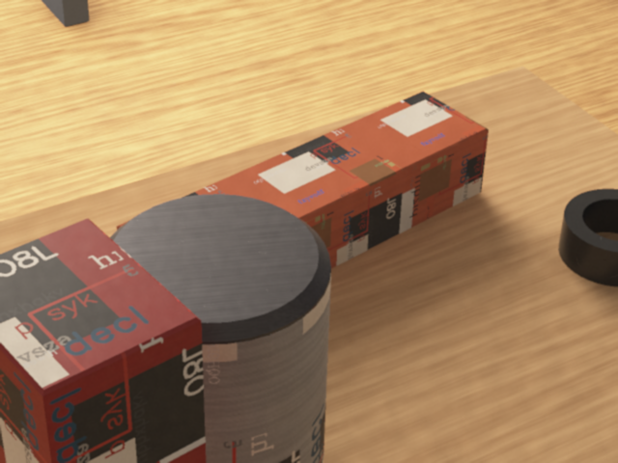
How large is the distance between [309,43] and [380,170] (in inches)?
72.31

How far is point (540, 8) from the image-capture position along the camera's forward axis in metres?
2.53

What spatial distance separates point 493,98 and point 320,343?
0.32 m

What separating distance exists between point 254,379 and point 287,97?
186.4 cm

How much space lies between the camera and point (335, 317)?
570mm

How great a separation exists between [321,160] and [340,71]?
174.6 centimetres

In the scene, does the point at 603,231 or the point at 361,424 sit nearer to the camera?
the point at 361,424

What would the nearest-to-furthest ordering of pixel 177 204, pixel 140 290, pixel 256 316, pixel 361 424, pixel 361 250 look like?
pixel 140 290, pixel 256 316, pixel 177 204, pixel 361 424, pixel 361 250

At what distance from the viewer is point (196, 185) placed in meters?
0.65

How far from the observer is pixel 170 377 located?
0.28 m

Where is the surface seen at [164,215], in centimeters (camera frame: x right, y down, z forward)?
(-4.7, -0.5, 44.0)

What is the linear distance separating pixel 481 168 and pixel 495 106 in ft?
0.28

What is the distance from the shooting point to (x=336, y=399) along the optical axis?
53.0cm

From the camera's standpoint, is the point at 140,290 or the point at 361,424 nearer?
the point at 140,290

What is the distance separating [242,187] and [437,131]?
100mm

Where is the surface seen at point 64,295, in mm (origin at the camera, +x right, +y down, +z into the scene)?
(-52, 14, 286)

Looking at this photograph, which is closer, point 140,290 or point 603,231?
point 140,290

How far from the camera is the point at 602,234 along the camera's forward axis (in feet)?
2.04

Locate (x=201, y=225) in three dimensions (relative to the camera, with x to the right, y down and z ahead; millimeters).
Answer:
(-35, -2, 436)

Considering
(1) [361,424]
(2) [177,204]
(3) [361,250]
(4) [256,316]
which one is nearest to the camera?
(4) [256,316]

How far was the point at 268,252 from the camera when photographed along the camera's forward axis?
0.42 m

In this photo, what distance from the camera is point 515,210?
63.5 centimetres

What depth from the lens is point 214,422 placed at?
1.366 ft
